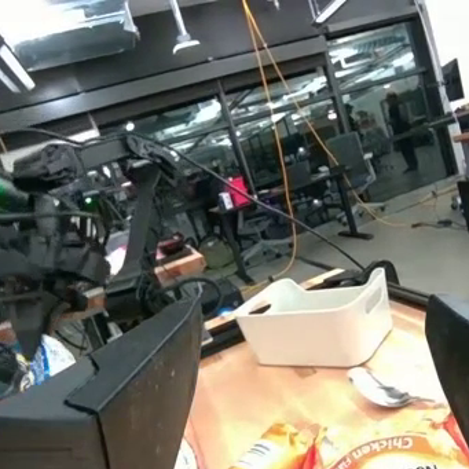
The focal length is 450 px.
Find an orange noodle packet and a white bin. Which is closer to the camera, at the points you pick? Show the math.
Orange noodle packet: at (407, 455), depth ≈ 32.0 cm
White bin: at (321, 328), depth ≈ 54.7 cm
Comparison: 32.0 < 54.7
Closer to the camera: orange noodle packet
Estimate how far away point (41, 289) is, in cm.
51.6
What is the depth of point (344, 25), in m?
4.87
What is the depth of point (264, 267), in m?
4.59
